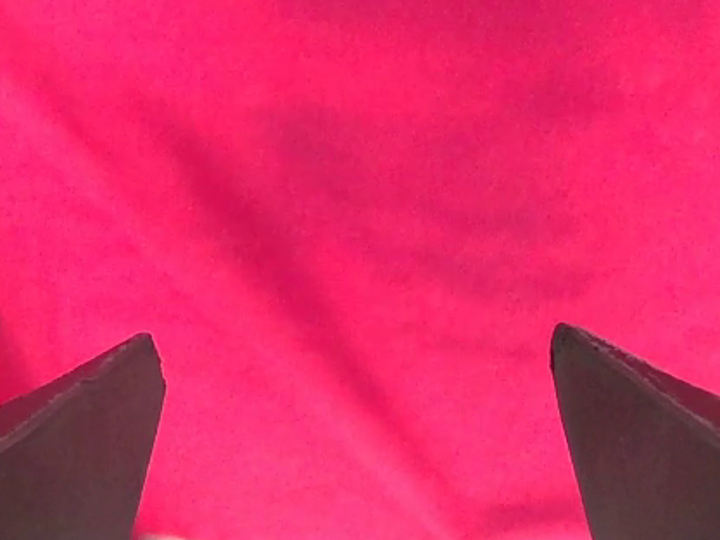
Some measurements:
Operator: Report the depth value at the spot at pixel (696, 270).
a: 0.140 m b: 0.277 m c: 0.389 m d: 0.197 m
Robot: d
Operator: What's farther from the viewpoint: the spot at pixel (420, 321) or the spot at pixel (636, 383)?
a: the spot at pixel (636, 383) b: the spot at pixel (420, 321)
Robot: b
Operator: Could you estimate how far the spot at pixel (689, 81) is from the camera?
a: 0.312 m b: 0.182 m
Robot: b
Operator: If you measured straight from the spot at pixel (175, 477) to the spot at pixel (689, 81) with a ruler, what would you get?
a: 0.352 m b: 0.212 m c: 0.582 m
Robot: b
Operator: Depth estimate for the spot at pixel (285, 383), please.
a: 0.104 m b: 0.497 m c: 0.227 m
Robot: c
